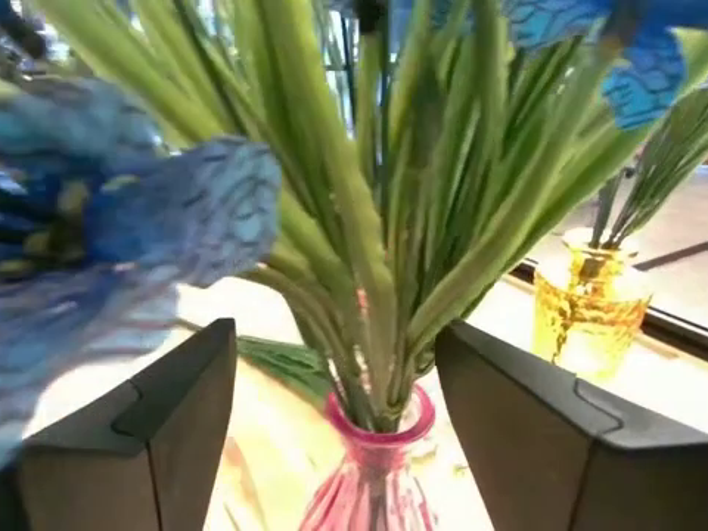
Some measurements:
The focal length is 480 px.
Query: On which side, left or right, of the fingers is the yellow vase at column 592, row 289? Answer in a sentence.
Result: In this image, the yellow vase at column 592, row 289 sits on the gripper's right.
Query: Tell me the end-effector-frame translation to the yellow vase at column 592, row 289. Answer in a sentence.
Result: In the end effector's own frame, reaching the yellow vase at column 592, row 289 takes a move of 182 mm right, 74 mm down and 195 mm forward.
